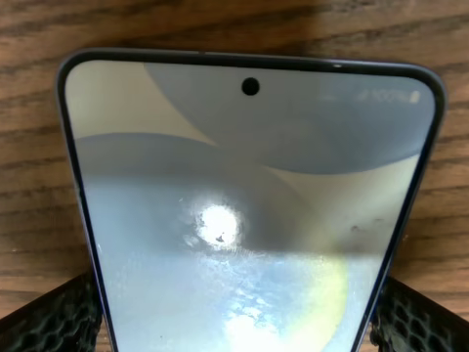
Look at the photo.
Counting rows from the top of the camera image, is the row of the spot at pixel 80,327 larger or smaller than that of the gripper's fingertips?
larger
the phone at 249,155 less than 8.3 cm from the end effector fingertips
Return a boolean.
true
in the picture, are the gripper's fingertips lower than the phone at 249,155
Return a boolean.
true
